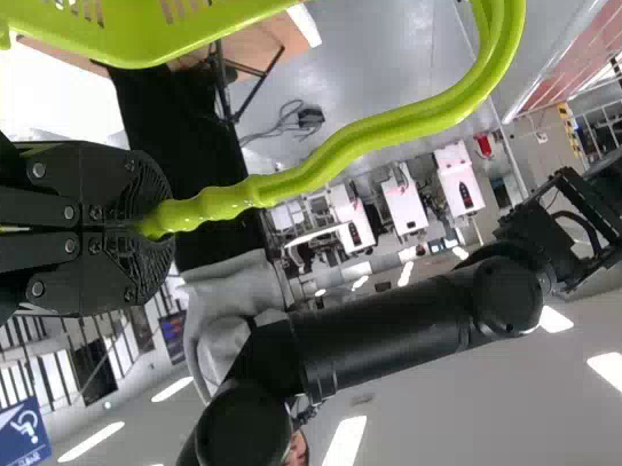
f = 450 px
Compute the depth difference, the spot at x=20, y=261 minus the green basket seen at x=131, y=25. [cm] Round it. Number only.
-27
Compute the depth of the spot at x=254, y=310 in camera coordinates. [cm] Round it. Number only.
149
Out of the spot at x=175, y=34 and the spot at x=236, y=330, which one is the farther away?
spot at x=236, y=330
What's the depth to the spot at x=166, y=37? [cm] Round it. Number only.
42
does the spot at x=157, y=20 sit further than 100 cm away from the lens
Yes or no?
No
